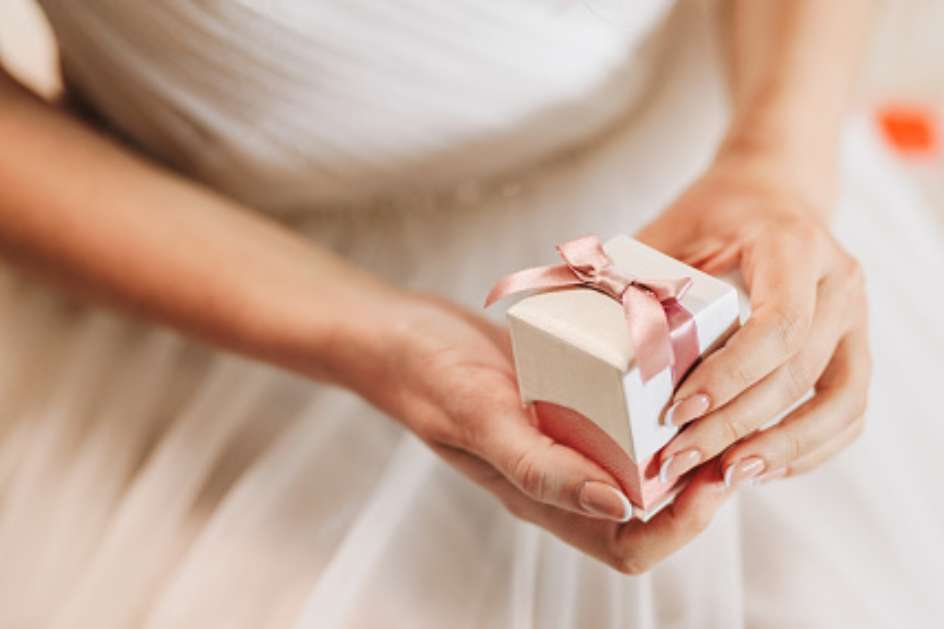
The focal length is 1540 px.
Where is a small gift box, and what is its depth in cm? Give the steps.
Location: (615, 352)
Edge pixels: (610, 240), (637, 515)
Span in the image = √((637 − 610)² + (515 − 240)²) = 276 px
Actual span ≈ 8.4 cm
Depth = focal length × actual span ÷ span in the image = 1540 × 8.4 ÷ 276 = 46.9 cm
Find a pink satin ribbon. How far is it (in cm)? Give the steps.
Location: (632, 295)
Edge pixels: (524, 269), (698, 346)
Span in the image = √((698 − 524)² + (346 − 269)²) = 190 px
Actual span ≈ 5.7 cm
Depth = focal length × actual span ÷ span in the image = 1540 × 5.7 ÷ 190 = 46.2 cm
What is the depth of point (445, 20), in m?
0.58
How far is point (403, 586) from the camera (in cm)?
55.2
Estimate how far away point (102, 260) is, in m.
0.59
